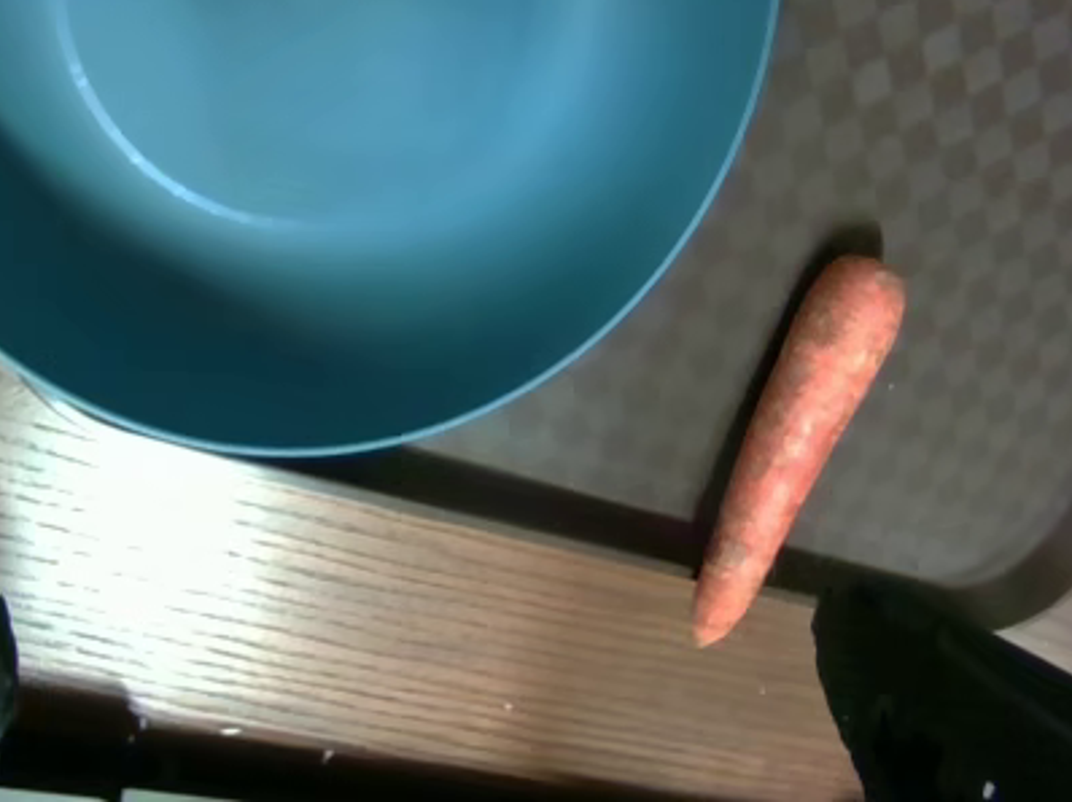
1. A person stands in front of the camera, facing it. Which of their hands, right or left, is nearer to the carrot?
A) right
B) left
B
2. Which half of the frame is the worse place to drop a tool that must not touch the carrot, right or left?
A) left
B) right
B
